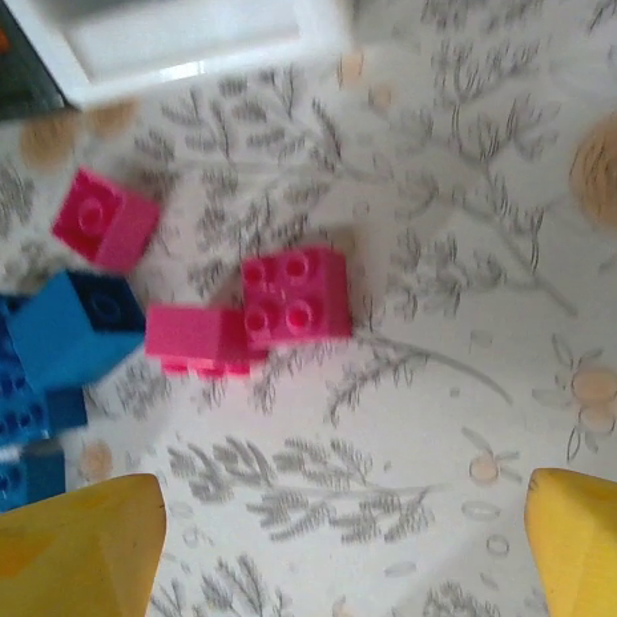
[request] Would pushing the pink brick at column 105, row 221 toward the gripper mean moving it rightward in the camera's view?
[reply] Yes.
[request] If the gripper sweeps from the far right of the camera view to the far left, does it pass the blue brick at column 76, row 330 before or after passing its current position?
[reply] After.
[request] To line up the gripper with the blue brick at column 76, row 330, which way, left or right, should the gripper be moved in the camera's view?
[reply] Left.
